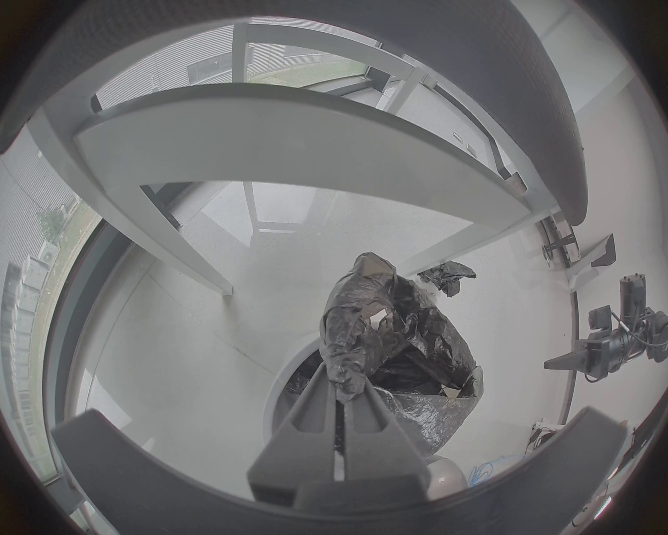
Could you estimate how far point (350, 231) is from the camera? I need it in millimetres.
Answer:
520 millimetres
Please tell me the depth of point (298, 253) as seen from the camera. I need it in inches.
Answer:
17.7 inches
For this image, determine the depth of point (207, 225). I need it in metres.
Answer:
0.389 metres
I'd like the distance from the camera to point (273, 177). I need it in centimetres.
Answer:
7.7 centimetres
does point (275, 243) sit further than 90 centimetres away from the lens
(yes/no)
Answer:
no
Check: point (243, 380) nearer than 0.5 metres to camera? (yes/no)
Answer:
yes
